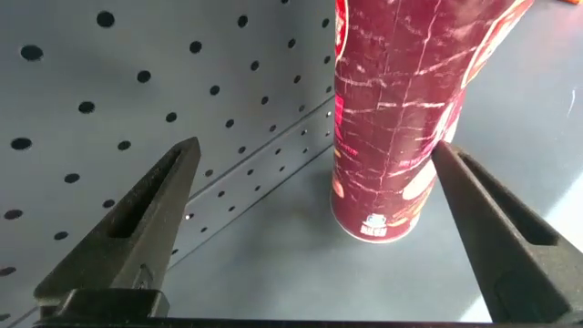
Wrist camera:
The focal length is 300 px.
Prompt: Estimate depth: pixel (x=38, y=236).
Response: 13.4 centimeters

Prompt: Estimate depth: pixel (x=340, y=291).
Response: 18.7 centimeters

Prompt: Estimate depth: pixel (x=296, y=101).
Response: 19.7 centimeters

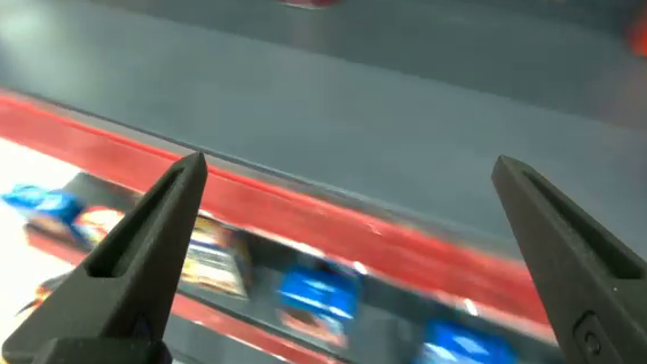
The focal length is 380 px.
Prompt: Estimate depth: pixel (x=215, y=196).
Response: 28.1 centimeters

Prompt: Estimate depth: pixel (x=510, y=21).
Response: 40.8 centimeters

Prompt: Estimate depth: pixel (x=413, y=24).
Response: 40.1 centimeters

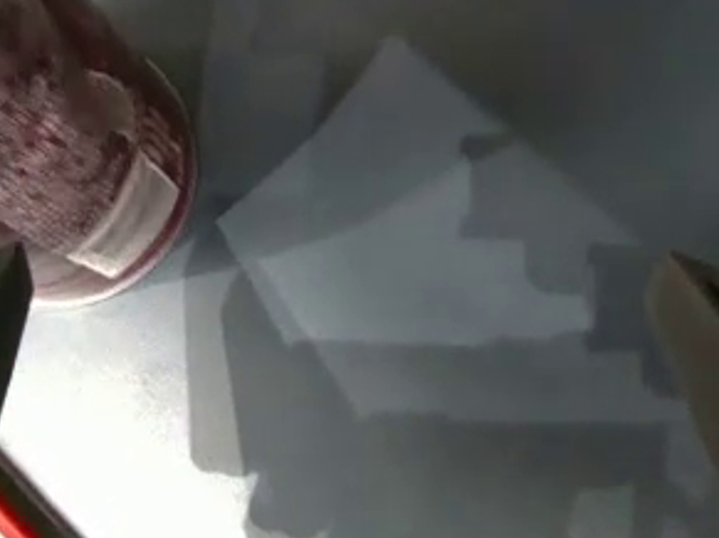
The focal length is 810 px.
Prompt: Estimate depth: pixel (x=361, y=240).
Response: 20.6 centimeters

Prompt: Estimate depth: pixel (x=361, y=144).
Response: 21.0 centimeters

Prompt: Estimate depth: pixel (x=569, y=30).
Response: 21.4 centimeters

